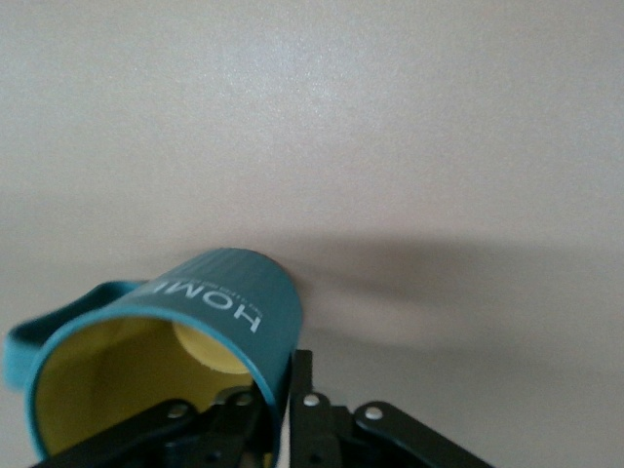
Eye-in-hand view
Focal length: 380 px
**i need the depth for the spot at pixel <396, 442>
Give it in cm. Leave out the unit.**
9.7

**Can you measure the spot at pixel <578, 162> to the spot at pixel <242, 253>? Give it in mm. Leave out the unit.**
169

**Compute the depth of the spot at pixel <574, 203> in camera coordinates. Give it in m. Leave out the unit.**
0.180

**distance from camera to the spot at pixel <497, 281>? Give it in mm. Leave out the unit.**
190

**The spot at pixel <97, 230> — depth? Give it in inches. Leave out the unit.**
8.2

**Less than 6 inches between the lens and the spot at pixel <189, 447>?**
Yes.

